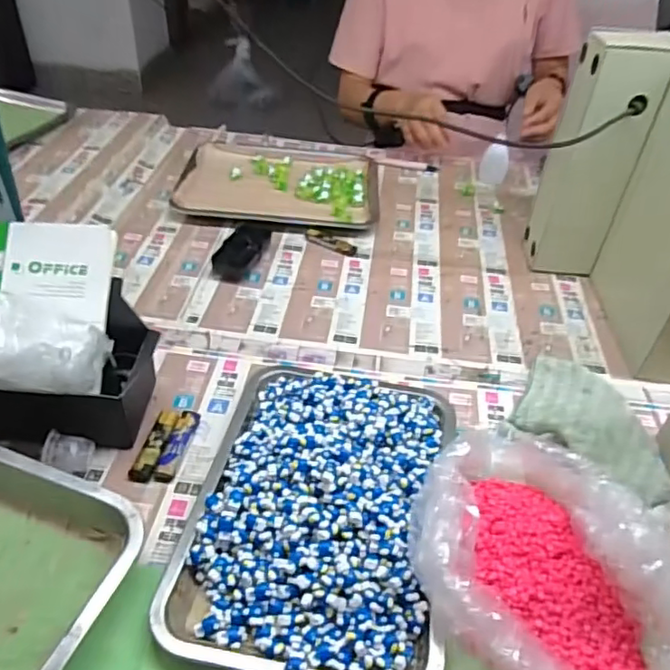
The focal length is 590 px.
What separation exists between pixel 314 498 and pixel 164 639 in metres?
0.151

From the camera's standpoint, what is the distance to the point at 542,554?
454mm

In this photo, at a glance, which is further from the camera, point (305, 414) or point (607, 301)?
point (607, 301)

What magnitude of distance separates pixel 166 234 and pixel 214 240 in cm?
7.3

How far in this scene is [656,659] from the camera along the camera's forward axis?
38.4 centimetres

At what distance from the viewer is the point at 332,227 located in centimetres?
90.4

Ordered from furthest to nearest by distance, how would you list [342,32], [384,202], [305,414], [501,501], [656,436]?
[342,32], [384,202], [656,436], [305,414], [501,501]

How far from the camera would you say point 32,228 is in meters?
0.596

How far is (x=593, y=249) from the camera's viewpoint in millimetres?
822

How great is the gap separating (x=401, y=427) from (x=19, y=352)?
13.44 inches

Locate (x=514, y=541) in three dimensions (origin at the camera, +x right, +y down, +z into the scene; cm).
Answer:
(14.4, 16.7, 46.0)

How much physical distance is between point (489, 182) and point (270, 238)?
0.434 meters

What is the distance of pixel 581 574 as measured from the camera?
44.5 centimetres

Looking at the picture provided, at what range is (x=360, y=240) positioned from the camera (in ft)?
2.904

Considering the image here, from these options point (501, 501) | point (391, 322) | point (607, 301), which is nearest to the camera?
point (501, 501)

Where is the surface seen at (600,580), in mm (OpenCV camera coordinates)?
(204, 190, 439)

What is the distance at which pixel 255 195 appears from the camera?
0.974 m

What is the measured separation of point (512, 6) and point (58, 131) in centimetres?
88.7

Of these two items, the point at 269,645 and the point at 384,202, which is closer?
the point at 269,645

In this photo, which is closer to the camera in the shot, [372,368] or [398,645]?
[398,645]

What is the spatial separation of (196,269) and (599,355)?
1.725 ft

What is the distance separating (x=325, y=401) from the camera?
570 millimetres

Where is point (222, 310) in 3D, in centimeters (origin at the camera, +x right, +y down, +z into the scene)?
(-14.1, -2.9, 73.6)
